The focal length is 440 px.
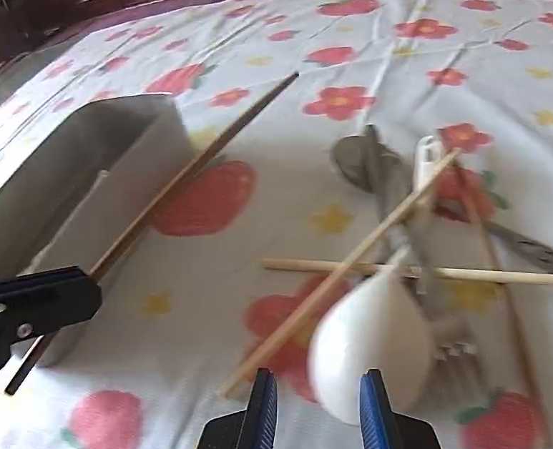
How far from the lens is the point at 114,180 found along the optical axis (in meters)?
0.258

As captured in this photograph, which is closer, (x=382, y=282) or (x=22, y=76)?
(x=382, y=282)

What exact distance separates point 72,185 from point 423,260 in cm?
29.8

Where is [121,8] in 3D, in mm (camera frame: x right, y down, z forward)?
(-626, -871, 1539)

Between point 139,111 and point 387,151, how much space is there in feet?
0.661

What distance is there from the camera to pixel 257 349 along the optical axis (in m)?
0.205

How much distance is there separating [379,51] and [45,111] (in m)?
0.451

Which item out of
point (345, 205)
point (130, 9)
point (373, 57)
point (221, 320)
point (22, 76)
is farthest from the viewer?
point (130, 9)

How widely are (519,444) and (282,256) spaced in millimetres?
156

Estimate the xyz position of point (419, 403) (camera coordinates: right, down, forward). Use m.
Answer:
(0.060, 0.075, 0.167)

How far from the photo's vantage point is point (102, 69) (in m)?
0.597

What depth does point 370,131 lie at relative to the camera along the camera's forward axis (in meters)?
0.280

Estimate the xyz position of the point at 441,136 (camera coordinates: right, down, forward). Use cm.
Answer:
(11.4, -6.4, 29.1)

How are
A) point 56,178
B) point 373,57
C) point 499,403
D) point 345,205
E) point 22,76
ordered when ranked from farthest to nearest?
point 22,76 > point 373,57 > point 56,178 > point 345,205 > point 499,403

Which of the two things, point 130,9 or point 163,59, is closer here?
point 163,59

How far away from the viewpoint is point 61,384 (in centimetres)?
21.9

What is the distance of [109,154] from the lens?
382 mm

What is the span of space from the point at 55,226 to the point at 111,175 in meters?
0.113

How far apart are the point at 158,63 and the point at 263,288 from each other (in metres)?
0.420

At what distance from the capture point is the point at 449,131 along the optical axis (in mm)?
292

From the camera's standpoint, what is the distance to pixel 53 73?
0.697 metres

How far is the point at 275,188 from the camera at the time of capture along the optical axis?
29.0 centimetres

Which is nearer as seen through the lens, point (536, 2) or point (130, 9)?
point (536, 2)
